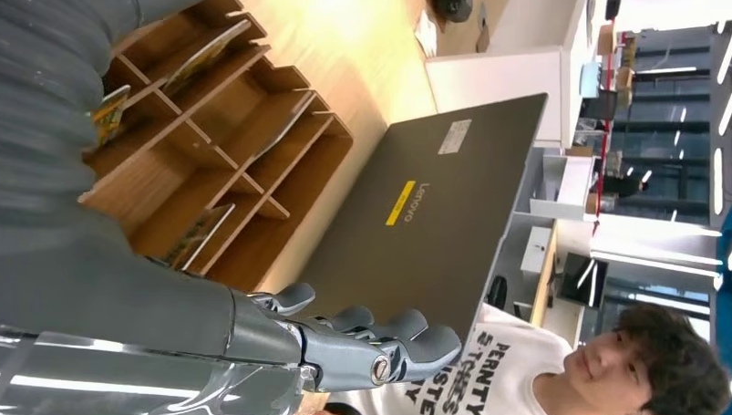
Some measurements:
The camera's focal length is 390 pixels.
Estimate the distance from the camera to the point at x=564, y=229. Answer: Depth: 2821 millimeters.
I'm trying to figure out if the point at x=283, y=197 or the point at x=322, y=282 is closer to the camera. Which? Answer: Should be the point at x=283, y=197.
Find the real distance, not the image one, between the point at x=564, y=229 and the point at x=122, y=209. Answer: About 3010 millimeters apart.
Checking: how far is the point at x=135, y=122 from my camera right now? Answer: It's about 256 millimeters away.
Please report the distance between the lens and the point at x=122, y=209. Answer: Estimated at 271 millimeters.
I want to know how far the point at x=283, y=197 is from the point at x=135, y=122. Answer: Around 118 millimeters.
